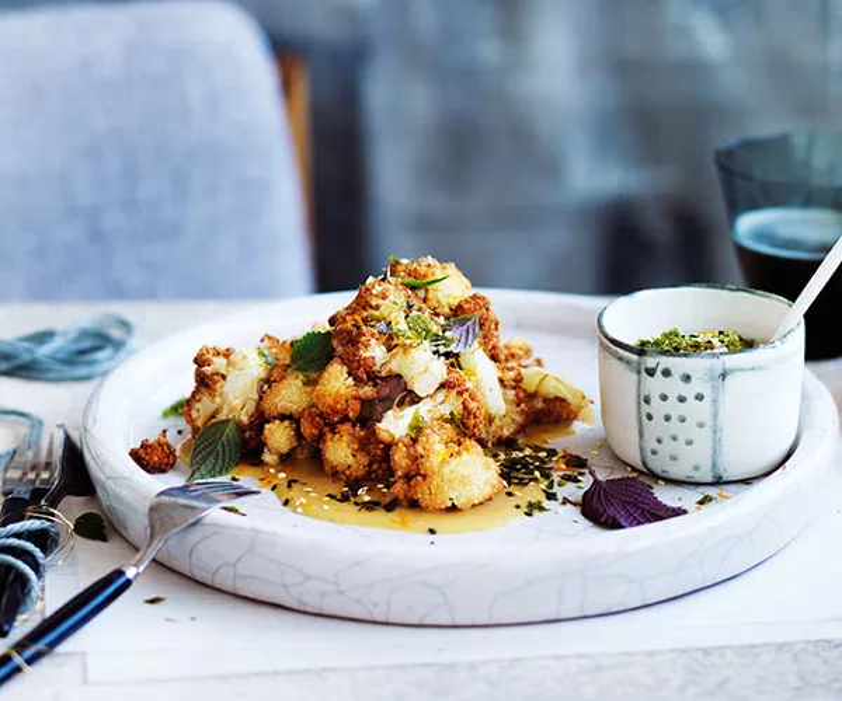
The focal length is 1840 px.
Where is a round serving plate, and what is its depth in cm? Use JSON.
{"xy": [470, 560], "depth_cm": 60.8}
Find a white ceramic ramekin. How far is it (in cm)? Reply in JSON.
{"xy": [699, 386], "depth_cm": 66.4}
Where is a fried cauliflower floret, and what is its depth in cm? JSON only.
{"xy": [442, 470], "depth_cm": 65.1}
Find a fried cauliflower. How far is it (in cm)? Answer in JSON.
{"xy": [390, 389], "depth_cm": 68.3}
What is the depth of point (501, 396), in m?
0.709
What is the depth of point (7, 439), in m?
0.765
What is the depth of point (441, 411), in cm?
67.4
